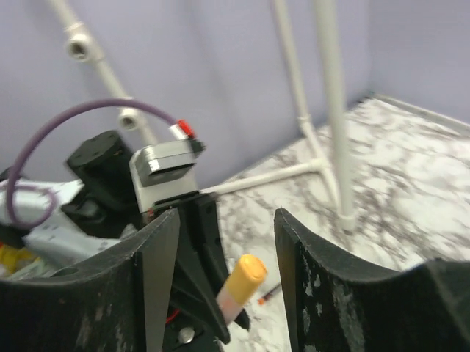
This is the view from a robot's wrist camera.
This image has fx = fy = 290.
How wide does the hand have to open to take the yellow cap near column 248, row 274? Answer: 2.1 cm
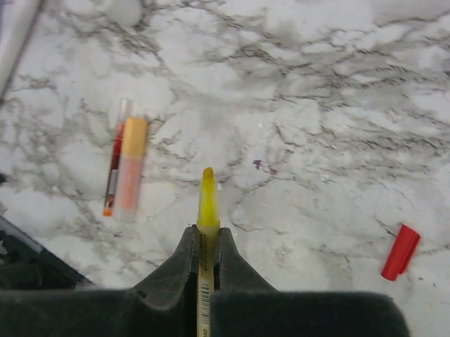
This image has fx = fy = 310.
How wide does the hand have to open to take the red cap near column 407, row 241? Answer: 1.4 cm
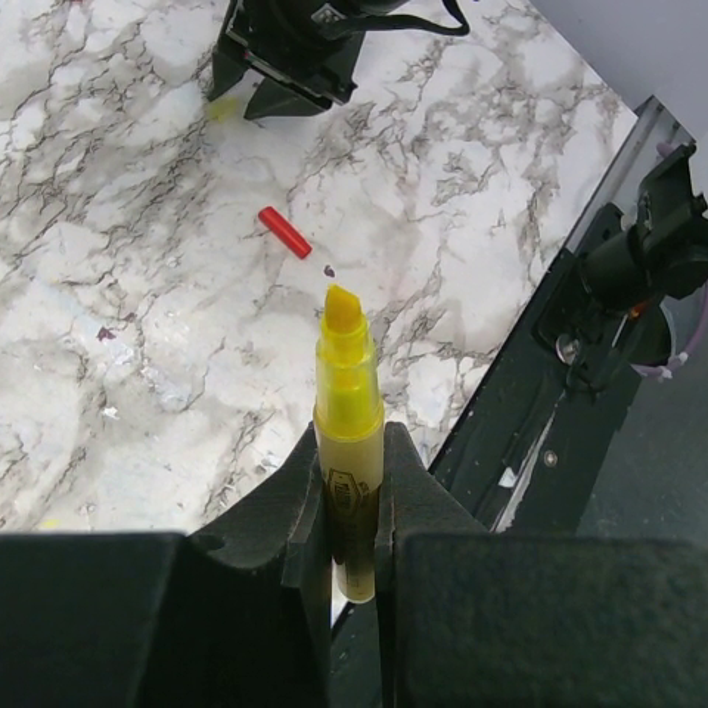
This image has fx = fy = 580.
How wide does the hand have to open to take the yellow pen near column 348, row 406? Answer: 1.0 cm
